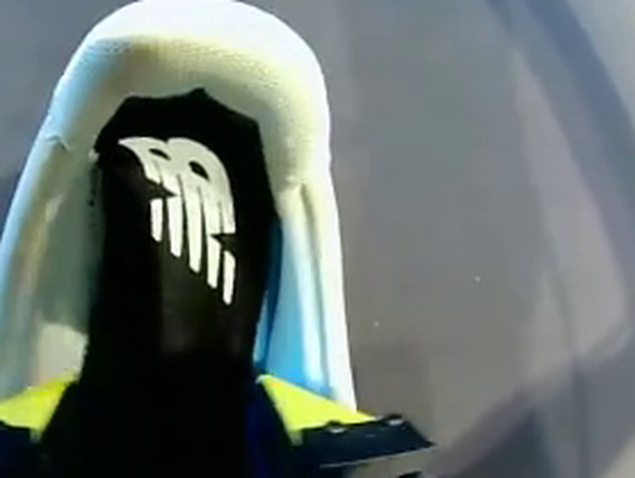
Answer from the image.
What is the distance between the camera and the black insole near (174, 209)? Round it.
13 cm.
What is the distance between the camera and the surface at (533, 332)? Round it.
26 cm.
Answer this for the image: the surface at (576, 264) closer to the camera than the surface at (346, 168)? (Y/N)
N.
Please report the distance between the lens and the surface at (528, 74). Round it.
28 cm.
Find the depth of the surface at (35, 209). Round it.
10 cm.
